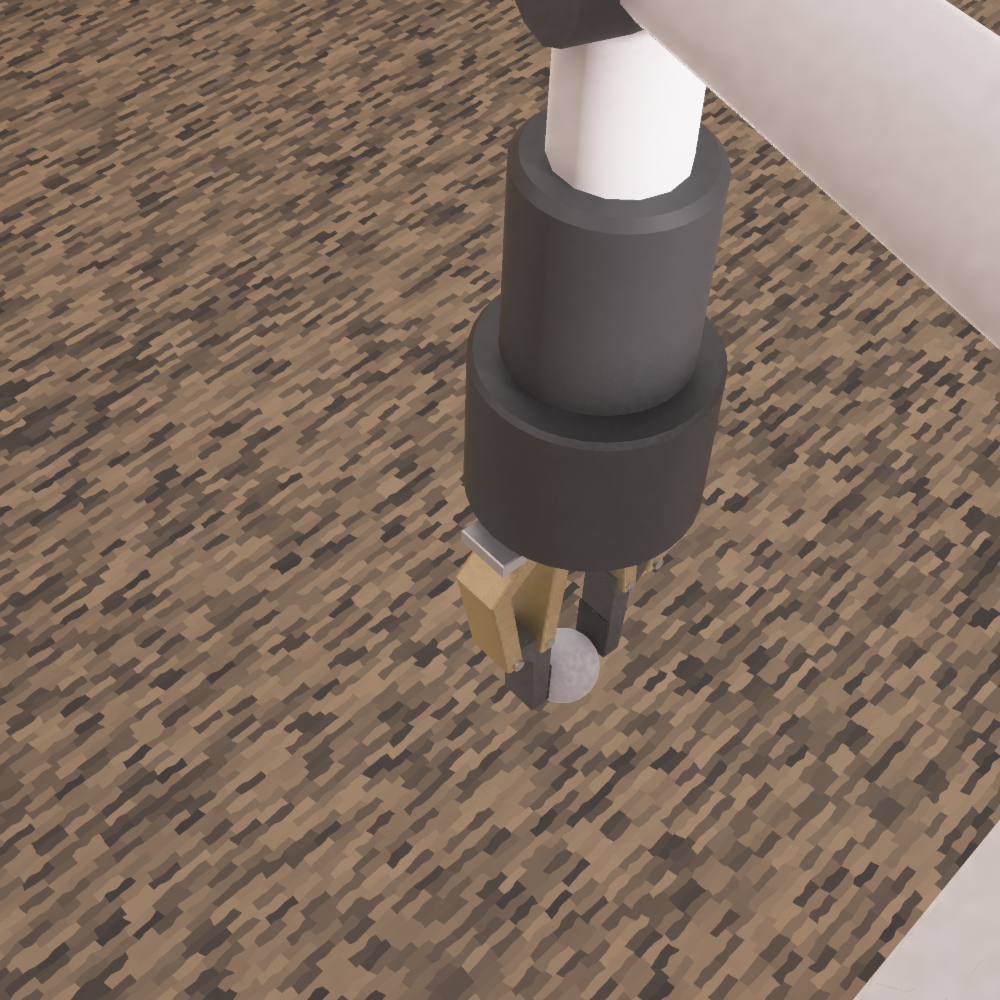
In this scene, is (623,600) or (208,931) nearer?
(623,600)

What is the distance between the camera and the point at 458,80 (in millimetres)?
2700

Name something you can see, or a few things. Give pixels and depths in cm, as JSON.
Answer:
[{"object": "ball", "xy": [572, 666], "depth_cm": 60.1}]

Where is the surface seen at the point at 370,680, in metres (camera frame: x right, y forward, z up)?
(-0.150, 1.821, -0.209)

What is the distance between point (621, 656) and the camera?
6.067 feet

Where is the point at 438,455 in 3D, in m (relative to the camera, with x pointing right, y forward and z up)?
(-0.081, 2.075, 0.059)

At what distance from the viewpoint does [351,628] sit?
1.874 meters

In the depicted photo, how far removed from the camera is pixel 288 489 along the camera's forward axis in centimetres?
202.9

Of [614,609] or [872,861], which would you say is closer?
[614,609]

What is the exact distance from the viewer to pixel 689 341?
45.6 cm

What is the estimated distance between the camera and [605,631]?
0.605 meters

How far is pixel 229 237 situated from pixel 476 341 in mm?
1979

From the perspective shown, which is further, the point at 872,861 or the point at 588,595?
the point at 872,861

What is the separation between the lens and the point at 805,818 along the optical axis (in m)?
1.701

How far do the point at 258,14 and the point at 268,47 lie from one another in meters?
0.116

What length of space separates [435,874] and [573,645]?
3.617 ft

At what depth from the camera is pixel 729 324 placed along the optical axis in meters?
2.265

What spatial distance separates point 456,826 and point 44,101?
1.570 metres
